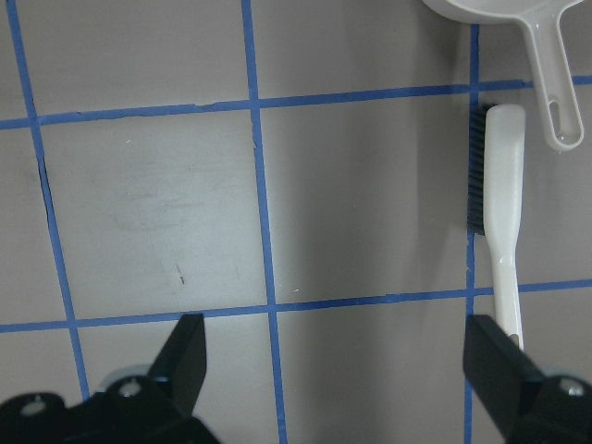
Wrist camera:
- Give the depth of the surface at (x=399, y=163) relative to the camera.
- 49 cm
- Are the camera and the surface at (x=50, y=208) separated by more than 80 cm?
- no
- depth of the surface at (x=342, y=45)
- 46 cm
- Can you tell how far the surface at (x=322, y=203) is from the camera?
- 50 cm
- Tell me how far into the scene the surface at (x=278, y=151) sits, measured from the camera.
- 48 cm
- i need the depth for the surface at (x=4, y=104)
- 46 cm
